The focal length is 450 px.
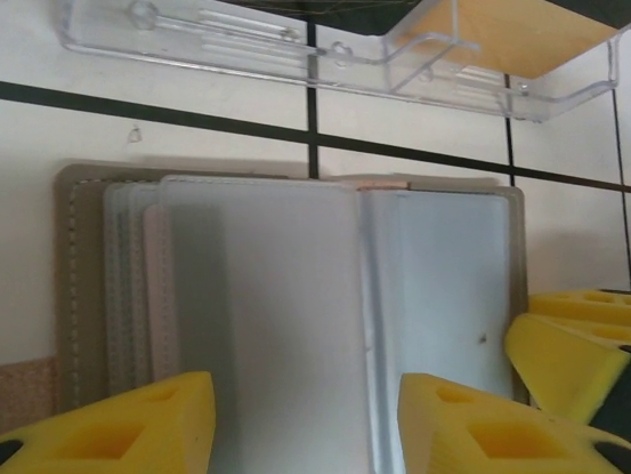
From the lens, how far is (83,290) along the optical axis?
93mm

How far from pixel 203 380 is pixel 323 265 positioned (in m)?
0.047

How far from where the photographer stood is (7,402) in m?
0.088

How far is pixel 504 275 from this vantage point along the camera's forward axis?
0.170 meters

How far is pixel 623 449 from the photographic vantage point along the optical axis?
0.065 m

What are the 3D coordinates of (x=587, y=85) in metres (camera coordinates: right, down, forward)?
(0.138, -0.077, 0.231)

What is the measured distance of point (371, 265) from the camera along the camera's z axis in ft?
0.436

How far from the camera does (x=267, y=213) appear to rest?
114mm

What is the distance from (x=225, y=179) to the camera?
0.111m

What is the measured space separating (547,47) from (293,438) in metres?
0.168

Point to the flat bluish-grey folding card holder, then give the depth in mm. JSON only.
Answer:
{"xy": [439, 283], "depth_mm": 149}

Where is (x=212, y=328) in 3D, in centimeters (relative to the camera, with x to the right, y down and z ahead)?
(-2.4, 2.1, 10.4)

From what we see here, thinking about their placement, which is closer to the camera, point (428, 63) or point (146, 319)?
point (146, 319)

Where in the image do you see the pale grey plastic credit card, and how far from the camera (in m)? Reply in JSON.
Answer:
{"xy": [263, 295], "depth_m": 0.111}

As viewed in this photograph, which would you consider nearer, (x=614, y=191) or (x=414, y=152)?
(x=414, y=152)

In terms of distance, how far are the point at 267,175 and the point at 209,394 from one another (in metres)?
0.061

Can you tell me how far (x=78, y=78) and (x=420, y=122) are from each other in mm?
111

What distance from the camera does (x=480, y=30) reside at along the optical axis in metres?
0.154
